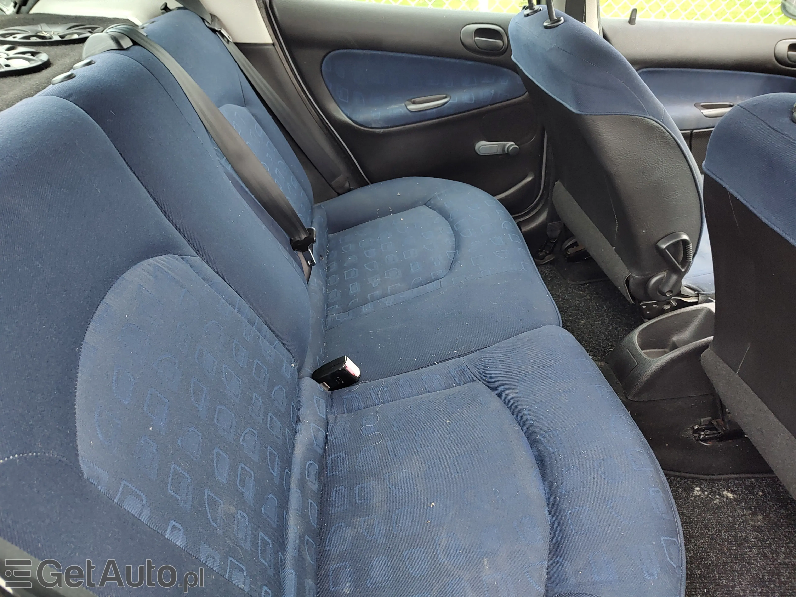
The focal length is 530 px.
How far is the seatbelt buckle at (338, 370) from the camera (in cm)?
93.9
